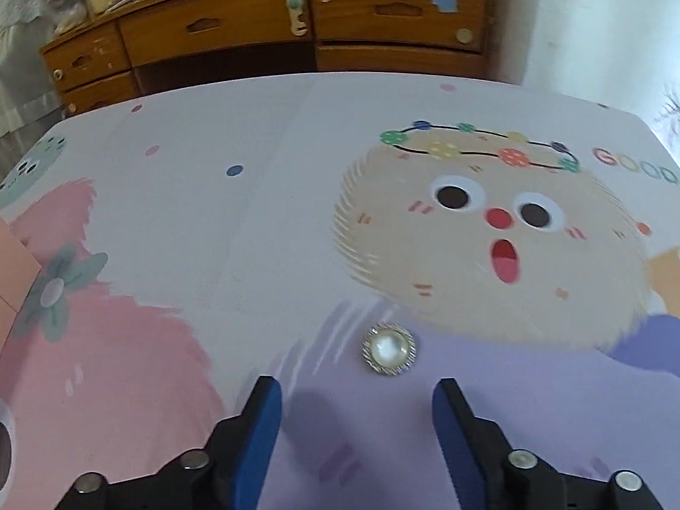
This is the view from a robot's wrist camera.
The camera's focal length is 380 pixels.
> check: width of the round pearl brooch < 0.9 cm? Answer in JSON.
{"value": false}
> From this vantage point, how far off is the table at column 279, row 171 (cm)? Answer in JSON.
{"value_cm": 20.8}
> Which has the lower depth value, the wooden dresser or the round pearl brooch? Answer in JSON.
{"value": "round pearl brooch"}
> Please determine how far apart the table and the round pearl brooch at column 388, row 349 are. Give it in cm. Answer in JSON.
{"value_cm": 13.0}
